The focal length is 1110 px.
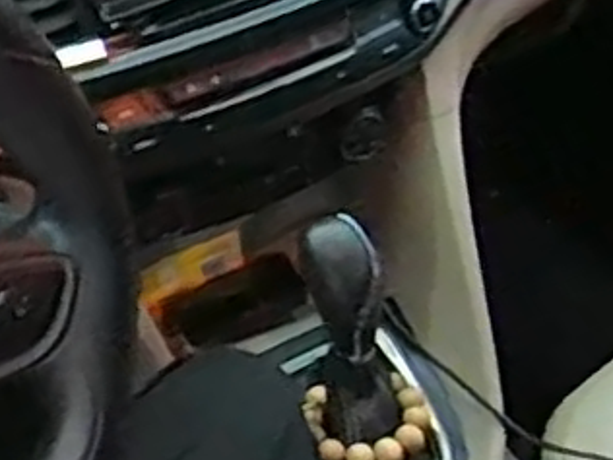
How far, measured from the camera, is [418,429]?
740mm

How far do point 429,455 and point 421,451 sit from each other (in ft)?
0.041

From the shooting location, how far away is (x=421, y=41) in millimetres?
767

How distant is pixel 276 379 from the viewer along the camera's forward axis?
0.684m

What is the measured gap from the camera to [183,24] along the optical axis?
2.305ft

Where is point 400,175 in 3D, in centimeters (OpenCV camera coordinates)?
(6.6, -3.8, 80.8)

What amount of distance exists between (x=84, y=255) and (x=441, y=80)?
1.239 feet

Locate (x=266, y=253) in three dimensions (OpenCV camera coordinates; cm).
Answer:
(-3.2, 1.9, 88.4)

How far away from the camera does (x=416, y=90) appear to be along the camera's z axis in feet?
2.558

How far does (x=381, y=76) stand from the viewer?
2.501ft

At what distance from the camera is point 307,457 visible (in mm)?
667

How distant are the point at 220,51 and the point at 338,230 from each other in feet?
0.454

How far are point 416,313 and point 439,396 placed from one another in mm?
71

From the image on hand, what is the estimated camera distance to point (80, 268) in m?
0.477

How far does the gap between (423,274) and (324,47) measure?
7.23 inches

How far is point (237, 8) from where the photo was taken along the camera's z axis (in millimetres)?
728

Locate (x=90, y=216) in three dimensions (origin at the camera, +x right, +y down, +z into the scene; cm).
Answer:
(-9.2, -0.6, 47.2)

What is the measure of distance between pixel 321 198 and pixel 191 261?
0.390 ft
